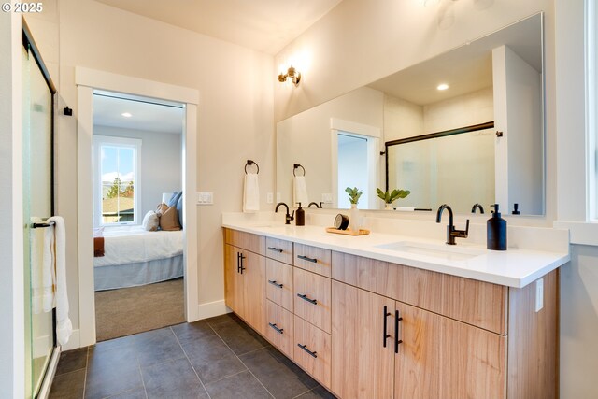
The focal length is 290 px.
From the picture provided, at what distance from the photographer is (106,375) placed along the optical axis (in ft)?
6.08

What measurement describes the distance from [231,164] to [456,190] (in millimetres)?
1995

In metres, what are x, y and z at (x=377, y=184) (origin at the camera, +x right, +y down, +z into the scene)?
(0.54, -0.10, 2.03)

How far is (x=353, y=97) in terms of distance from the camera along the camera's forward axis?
2.21 m

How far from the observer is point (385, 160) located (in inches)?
78.0

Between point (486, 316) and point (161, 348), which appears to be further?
point (161, 348)

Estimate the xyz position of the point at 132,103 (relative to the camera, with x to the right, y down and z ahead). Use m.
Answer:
(-2.45, -1.41, 4.32)

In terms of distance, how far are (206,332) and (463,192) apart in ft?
7.15

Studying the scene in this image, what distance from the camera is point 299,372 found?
6.09 ft

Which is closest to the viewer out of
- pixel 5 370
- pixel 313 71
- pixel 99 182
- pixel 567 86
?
pixel 5 370

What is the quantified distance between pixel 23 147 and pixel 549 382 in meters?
2.42

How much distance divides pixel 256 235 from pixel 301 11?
6.09 feet

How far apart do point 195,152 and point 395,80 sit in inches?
69.4

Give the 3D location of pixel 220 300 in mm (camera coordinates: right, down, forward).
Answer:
(-753, 962, 2801)

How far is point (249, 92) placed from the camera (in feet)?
9.78

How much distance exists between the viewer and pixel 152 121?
5.20 metres

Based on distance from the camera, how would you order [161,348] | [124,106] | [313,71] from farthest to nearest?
[124,106]
[313,71]
[161,348]

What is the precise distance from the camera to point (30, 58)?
4.65ft

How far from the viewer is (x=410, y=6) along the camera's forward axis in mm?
1806

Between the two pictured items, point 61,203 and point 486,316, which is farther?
point 61,203

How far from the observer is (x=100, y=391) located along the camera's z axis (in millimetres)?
1690

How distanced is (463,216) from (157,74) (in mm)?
2576

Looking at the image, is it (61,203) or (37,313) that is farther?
(61,203)
